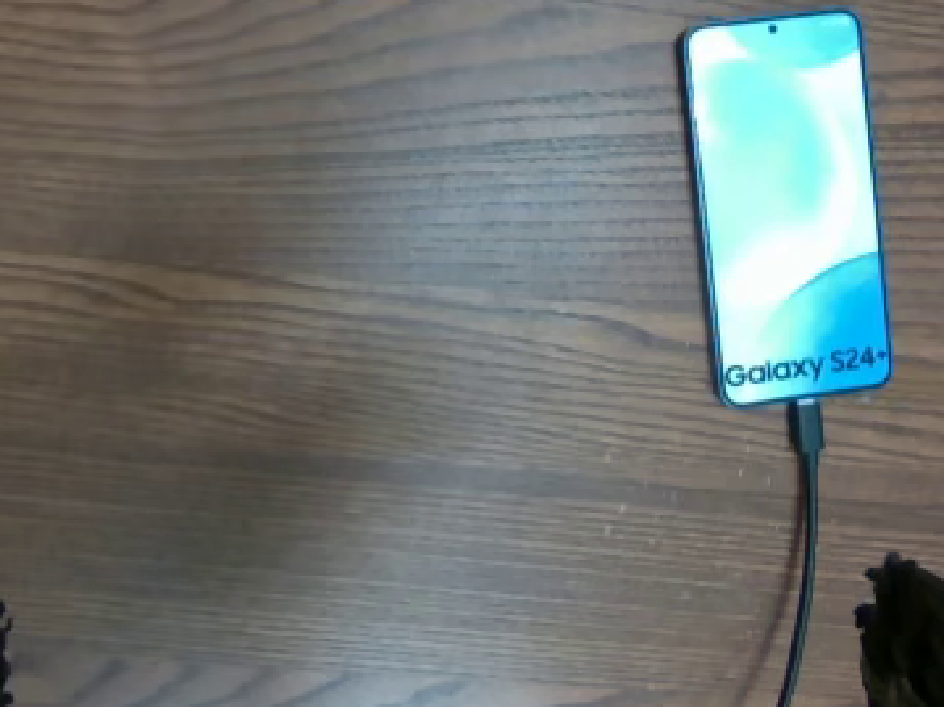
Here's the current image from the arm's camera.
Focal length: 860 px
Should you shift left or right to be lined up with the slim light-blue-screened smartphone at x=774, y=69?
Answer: Right.
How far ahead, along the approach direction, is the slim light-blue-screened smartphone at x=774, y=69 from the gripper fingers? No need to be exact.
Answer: The slim light-blue-screened smartphone at x=774, y=69: 0.28 metres.
